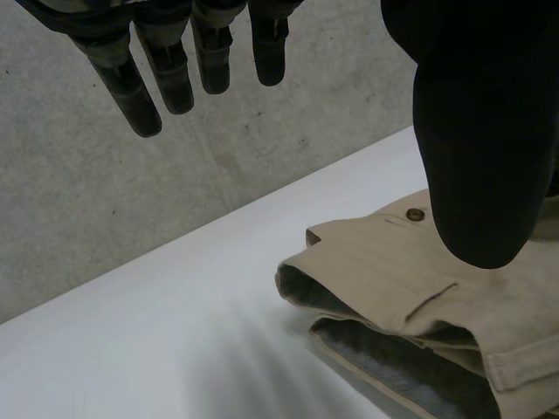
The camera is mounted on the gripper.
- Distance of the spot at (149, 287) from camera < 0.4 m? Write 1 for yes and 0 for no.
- 0
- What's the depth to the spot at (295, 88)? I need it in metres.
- roughly 0.750 m
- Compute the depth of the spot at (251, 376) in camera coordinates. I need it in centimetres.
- roughly 27.2 cm
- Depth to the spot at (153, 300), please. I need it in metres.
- roughly 0.466 m
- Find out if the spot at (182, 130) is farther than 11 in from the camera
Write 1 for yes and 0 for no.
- 1
